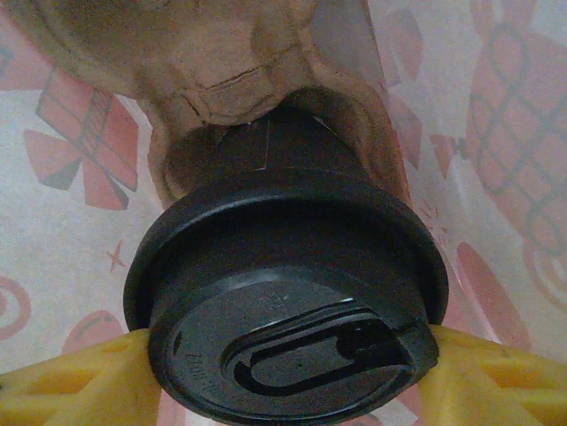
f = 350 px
What's the camera's distance to the cardboard carrier located at (230, 80)? (in centimetres) Roughly is fine. -> 12 cm
Let me check the distance from the lidded coffee cup located at (283, 266) to the cardboard carrier located at (230, 80). (in centimetres) Roughly is fine. -> 8 cm
which of the lidded coffee cup located at (283, 266) and the spot at pixel (14, 80) does the camera see from farther away -> the spot at pixel (14, 80)
Estimate how far from the lens the spot at pixel (402, 307) is. (in centimetres) Roughly is fine. -> 7 cm
Which is closest to the camera between the spot at pixel (23, 113) and the spot at pixel (294, 181)? -> the spot at pixel (294, 181)
camera to the spot at pixel (112, 61) distance pls
(in centimetres) Roughly is fine. -> 12 cm
Guess how far the spot at pixel (407, 297) is from the lens. (in centimetres) Roughly is fine. -> 7 cm
